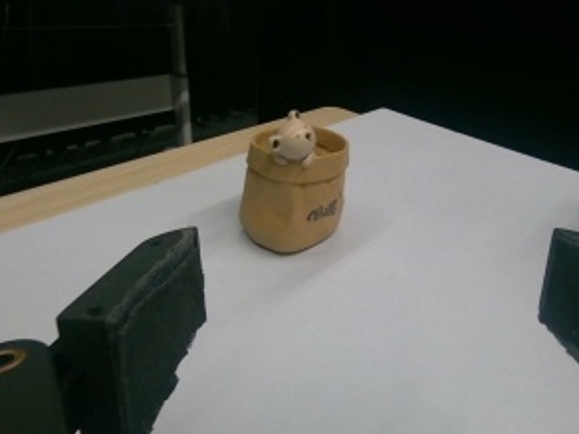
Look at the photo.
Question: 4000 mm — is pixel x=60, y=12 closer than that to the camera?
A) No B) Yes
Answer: B

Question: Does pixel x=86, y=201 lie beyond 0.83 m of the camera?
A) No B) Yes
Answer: A

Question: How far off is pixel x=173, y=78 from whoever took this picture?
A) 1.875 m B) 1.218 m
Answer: A

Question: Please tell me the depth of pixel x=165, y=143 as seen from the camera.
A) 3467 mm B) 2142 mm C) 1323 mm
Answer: B

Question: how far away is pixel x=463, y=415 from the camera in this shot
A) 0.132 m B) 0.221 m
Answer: B

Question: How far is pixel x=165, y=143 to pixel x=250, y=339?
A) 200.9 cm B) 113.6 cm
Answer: A

